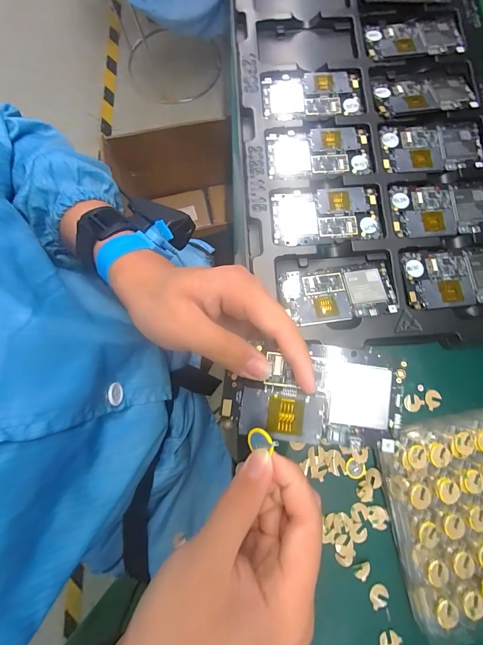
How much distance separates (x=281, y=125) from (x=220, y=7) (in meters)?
0.782

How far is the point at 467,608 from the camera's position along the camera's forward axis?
0.270 m

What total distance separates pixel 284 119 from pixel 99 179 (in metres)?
0.232

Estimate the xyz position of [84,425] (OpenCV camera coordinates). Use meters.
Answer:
(-0.118, 0.077, 0.260)

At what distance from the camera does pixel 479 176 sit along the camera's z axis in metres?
0.336

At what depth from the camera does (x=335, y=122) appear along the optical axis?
1.195 feet

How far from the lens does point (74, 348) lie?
0.239m

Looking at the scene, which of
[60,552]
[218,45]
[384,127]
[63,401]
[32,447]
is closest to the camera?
[32,447]

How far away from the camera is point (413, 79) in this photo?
1.188 feet

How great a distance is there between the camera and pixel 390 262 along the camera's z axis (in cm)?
33.4

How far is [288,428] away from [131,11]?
157.9cm

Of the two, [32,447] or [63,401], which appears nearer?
[32,447]

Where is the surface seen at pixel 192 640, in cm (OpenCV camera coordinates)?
(-2.3, 15.8, 17.2)

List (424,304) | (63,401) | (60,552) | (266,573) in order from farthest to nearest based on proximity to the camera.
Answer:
(424,304)
(60,552)
(63,401)
(266,573)

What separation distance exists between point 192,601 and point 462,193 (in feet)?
1.471

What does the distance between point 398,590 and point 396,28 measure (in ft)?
2.165

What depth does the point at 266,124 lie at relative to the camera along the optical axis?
0.368m

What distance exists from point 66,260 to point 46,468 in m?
0.189

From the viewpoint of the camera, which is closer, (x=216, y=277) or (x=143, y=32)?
(x=216, y=277)

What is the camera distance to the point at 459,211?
1.097 ft

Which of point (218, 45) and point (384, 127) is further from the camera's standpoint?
point (218, 45)

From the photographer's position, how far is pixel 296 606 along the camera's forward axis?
6.60 inches

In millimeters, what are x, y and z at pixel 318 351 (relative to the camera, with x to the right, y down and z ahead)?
(57, 19, 219)
